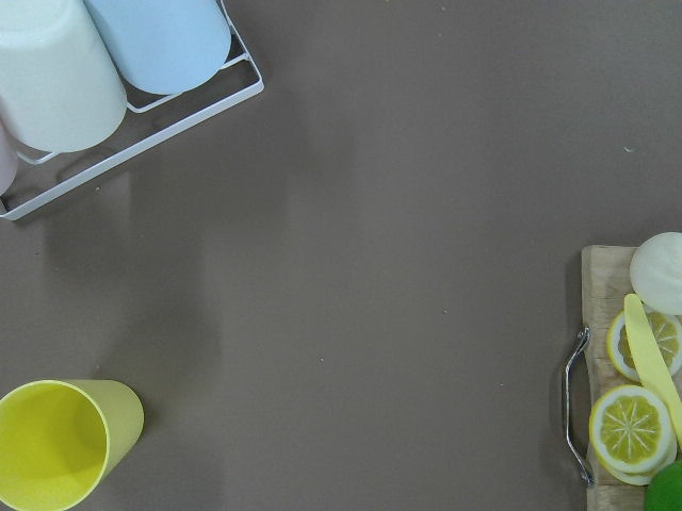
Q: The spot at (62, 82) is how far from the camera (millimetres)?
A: 265 millimeters.
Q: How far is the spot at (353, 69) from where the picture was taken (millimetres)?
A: 406 millimeters.
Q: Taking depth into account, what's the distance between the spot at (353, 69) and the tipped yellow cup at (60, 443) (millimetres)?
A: 358 millimeters.
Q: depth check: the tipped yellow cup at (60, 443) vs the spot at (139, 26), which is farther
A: The tipped yellow cup at (60, 443).
